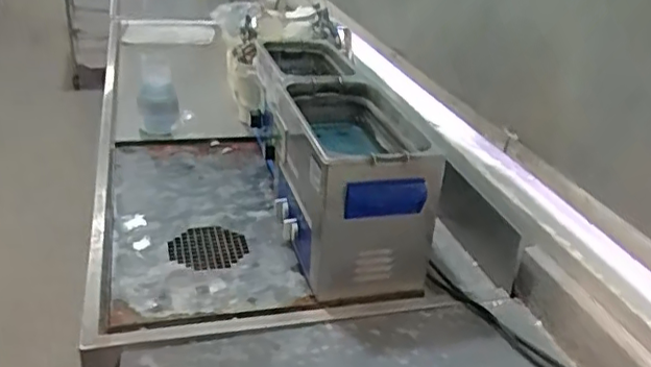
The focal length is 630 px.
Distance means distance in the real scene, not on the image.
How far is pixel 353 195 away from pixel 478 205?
0.35 meters

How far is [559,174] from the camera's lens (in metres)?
0.92

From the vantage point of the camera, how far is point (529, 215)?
0.91 metres

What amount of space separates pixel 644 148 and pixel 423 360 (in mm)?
361

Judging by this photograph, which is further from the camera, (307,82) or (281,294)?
(307,82)

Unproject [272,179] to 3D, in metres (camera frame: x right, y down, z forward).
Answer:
(-0.090, -0.006, 1.085)

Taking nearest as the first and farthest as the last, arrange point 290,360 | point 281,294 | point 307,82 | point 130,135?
point 290,360, point 281,294, point 307,82, point 130,135

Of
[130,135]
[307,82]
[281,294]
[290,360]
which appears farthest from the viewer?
[130,135]

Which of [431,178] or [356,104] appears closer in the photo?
[431,178]

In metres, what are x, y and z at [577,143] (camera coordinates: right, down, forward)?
(0.344, -0.055, 0.866)

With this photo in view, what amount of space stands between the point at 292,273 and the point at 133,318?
225 mm

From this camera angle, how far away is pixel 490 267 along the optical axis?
103.7cm

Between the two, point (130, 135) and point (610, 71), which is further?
point (130, 135)

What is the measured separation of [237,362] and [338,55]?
0.68m

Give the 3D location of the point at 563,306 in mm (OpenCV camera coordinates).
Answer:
(310, 160, 826)

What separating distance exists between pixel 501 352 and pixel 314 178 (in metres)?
0.32

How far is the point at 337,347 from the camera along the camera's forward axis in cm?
78.1

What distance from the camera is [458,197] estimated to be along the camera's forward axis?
107.0cm

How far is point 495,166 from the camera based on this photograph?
1018 millimetres

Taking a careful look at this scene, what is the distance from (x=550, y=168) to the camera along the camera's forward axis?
941 millimetres

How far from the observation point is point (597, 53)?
2.647 ft

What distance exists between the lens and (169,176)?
3.571 ft

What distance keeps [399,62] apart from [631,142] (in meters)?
0.76
